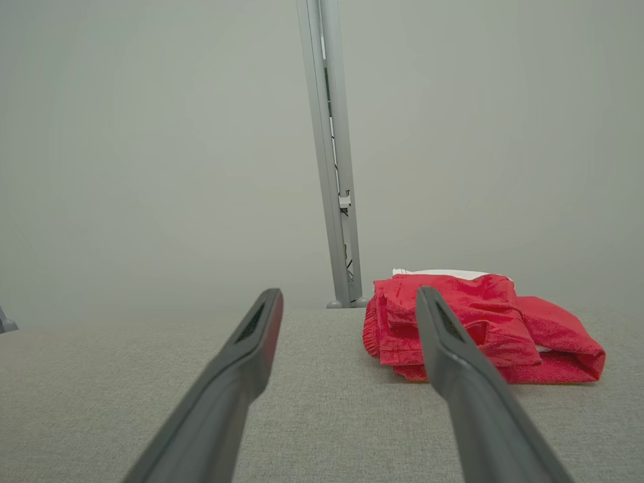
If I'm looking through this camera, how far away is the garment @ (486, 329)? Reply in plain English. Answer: Somewhere near 11.0 inches.
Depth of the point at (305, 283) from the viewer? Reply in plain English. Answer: Maybe 30.9 inches.
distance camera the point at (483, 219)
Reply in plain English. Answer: 26.6 inches, roughly.
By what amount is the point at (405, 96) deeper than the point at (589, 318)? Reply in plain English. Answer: Approximately 9.4 inches.
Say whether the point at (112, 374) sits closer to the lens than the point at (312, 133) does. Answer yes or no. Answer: yes
